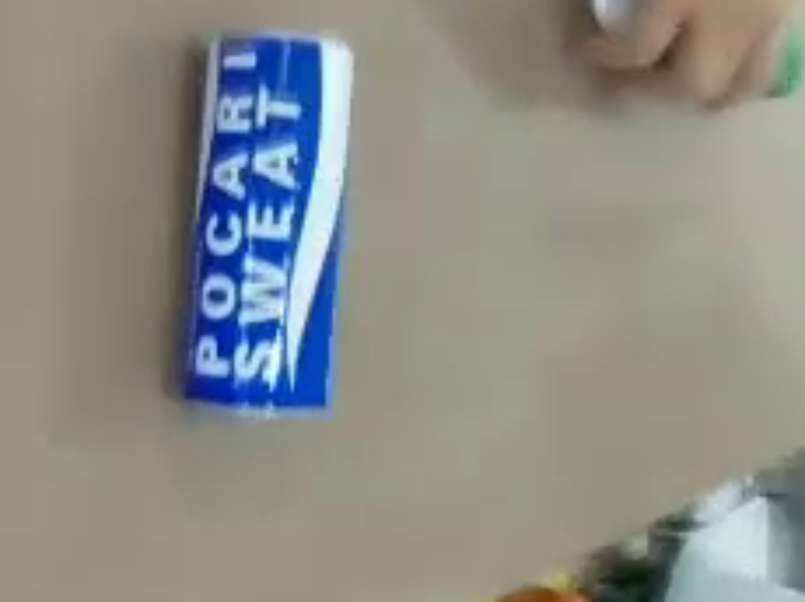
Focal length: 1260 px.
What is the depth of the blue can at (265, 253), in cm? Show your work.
Physical size ≈ 13.0 cm
Opposite edges: (254, 412), (282, 35)
Apparent size = √((282 − 254)² + (412 − 35)²) = 378 px
Distance from the camera = focal length × physical size / apparent size = 1260 × 13.0 / 378 = 43.3 cm
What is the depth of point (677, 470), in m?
0.67
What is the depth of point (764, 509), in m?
0.96
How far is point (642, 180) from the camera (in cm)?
61.2
